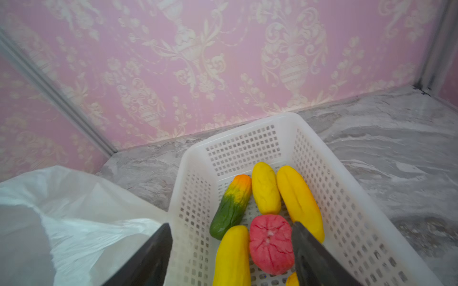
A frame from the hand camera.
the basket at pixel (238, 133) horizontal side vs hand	Right
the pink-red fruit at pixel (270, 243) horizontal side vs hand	Right
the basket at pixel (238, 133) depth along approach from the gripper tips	28cm
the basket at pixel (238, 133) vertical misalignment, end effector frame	Down by 7cm
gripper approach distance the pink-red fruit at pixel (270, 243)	7cm
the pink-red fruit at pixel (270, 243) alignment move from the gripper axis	Right by 5cm and down by 12cm
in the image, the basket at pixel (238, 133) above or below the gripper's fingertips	Above
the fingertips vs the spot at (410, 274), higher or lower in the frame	Higher
